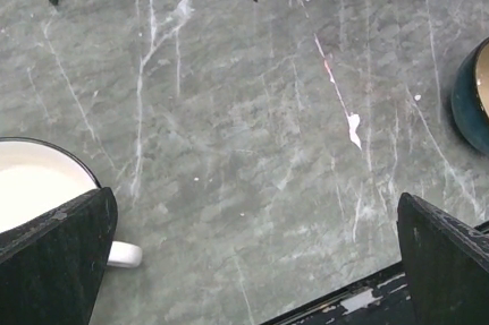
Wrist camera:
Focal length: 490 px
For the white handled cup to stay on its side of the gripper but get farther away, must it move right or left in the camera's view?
left
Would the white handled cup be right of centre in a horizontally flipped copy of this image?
yes
